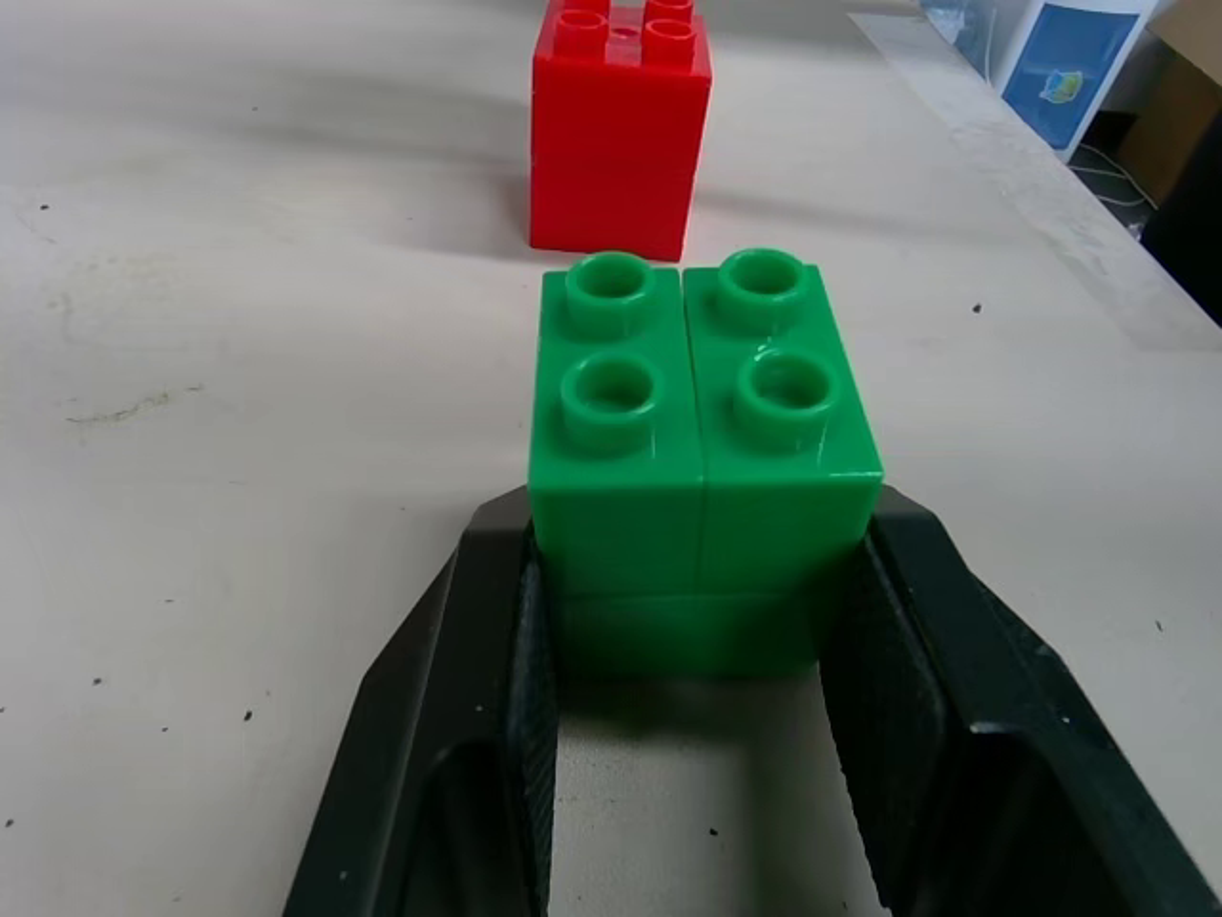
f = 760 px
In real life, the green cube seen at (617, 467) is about 4 centimeters long.
